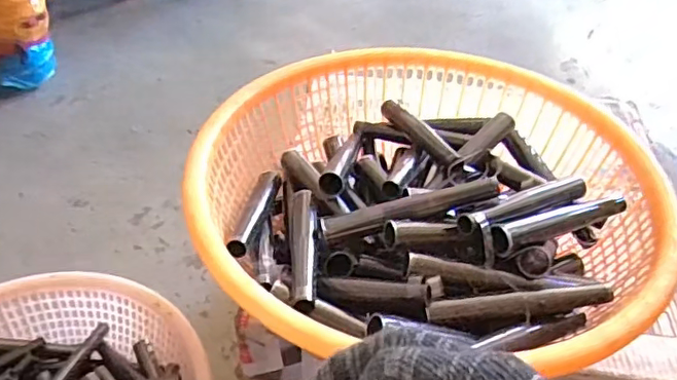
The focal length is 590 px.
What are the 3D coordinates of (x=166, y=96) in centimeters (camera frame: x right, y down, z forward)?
(-36.3, -19.9, 125.2)

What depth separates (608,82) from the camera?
1372 millimetres

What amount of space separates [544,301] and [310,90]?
327mm

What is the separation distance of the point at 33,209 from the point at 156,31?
0.684 meters

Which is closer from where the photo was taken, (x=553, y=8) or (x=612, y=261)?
(x=612, y=261)

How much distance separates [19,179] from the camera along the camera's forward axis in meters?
1.069

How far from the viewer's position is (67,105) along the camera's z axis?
1236mm

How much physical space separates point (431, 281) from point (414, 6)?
4.235ft

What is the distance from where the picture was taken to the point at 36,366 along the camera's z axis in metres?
0.727

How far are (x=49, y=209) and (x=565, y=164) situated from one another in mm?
837

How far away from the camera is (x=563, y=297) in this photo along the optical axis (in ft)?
1.514

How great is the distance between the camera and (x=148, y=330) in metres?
0.775

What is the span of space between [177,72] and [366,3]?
1.833 ft

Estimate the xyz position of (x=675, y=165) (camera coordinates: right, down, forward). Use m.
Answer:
(0.666, -0.048, 1.174)

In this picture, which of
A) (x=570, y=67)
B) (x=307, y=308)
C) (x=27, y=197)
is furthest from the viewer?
(x=570, y=67)

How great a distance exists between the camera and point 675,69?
141.0 cm

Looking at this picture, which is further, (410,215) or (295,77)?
(295,77)

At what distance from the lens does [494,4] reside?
1629mm

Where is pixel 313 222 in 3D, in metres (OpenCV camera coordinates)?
(-0.021, 0.028, 0.506)

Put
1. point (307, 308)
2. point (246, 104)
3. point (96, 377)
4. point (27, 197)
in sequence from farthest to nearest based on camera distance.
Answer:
point (27, 197) → point (96, 377) → point (246, 104) → point (307, 308)

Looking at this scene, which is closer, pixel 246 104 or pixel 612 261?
pixel 612 261

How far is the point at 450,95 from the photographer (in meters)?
0.669

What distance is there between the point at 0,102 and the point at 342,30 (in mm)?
796
